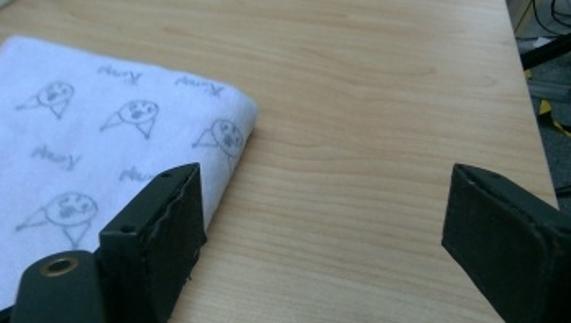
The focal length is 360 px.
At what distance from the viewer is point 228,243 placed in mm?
168

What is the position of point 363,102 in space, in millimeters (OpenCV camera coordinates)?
(51, -38, 230)

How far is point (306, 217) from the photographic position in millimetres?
177

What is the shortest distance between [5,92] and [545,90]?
1444mm

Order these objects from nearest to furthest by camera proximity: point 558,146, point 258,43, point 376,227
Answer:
point 376,227
point 258,43
point 558,146

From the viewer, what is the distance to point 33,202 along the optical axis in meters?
0.155

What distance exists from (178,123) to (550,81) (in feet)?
4.753

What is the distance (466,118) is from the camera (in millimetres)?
220

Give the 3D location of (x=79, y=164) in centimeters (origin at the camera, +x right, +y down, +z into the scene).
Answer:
(-9.6, 0.2, 16.8)

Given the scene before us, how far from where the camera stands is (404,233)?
0.558ft

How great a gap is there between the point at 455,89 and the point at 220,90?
6.18 inches

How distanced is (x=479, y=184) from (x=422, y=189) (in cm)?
10.6

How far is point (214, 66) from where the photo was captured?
0.257 meters

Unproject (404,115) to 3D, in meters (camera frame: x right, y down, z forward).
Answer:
(0.075, -0.029, 0.222)

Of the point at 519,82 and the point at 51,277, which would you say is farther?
the point at 519,82

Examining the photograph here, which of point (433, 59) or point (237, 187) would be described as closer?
point (237, 187)

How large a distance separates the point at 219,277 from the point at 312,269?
4.2 centimetres

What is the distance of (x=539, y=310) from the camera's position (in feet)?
0.216

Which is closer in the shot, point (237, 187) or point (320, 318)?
point (320, 318)

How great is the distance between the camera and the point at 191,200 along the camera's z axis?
0.090 m

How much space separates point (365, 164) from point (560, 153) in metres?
1.110

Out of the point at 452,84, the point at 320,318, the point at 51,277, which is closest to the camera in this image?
the point at 51,277

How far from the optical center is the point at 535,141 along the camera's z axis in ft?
0.680
